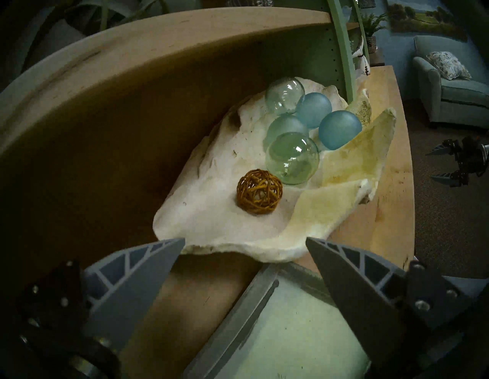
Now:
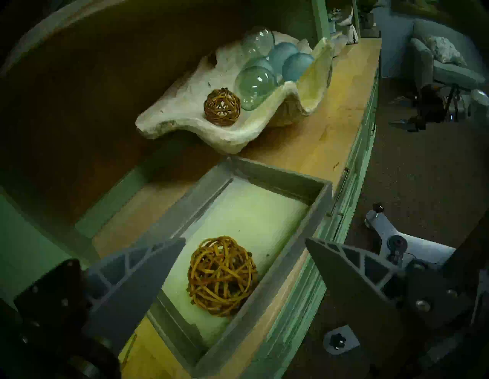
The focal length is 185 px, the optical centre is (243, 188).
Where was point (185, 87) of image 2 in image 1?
[208, 162]
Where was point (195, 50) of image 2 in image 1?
[212, 107]
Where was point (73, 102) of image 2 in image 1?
[68, 189]
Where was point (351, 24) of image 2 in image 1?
[363, 55]
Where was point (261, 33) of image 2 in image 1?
[289, 86]
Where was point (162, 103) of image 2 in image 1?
[183, 191]
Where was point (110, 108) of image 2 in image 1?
[117, 190]
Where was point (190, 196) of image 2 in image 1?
[231, 322]
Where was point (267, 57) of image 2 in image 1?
[295, 113]
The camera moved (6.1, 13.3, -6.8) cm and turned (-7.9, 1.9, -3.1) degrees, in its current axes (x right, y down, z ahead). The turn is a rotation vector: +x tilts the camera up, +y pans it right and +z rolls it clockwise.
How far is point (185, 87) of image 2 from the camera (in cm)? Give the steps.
In image 1: (208, 162)
Lens distortion: too large to triangulate
Estimated depth: about 41.1 cm
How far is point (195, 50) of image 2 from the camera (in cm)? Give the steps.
In image 1: (212, 107)
Lens distortion: too large to triangulate
Estimated depth: about 52.1 cm
